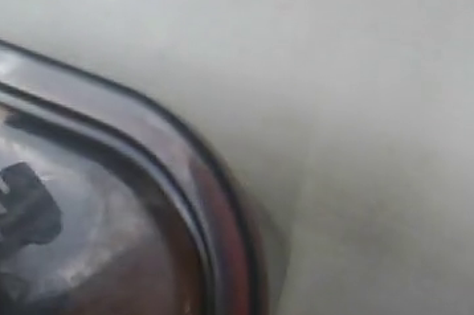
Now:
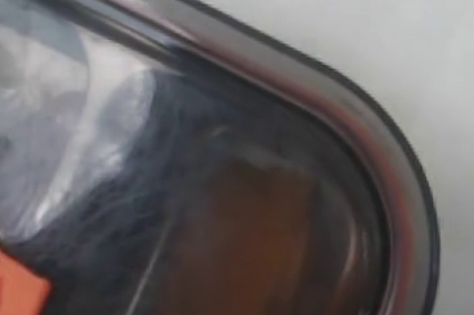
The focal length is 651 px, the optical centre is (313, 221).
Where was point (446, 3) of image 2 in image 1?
[330, 8]
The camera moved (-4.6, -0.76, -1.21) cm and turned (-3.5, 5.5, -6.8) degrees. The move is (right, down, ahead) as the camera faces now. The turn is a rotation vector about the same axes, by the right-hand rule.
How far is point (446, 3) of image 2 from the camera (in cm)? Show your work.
Same point in image 1: (330, 8)
Lens distortion: small
With the camera's turn undone = (330, 8) rotated by (3.5, -5.5, 6.8) degrees = (295, -37)
Disparity in x = 295 − 446 = -151 px
Pixels from centre = 295 − 313 = -18 px
Depth = (focal length × move right − pixels from centre × move ahead) / disparity = (651 × (-4.6) − (-18) × (-1.21)) / (-151) = (-2994.6 − 21.78) / (-151) = -3016.38 / (-151) = 20.0 cm
